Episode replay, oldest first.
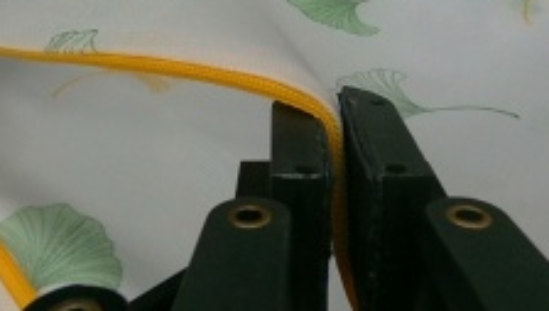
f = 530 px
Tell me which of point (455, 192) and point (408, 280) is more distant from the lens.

point (455, 192)

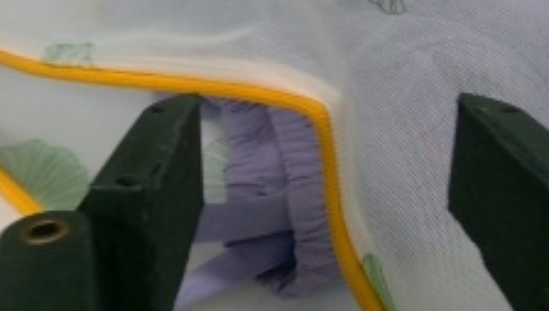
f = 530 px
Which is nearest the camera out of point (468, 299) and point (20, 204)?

point (468, 299)

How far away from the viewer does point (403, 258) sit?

roughly 16.6 cm

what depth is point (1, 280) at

roughly 6.2 cm

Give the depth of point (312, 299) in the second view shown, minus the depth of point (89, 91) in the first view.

-6.9 cm

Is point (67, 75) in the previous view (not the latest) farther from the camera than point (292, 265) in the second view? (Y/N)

Y

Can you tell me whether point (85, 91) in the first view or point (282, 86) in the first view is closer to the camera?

point (282, 86) in the first view

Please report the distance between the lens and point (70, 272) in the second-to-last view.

roughly 18.3 cm

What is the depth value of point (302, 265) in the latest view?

roughly 16.1 cm

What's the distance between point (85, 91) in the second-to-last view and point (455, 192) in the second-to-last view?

roughly 15.8 cm

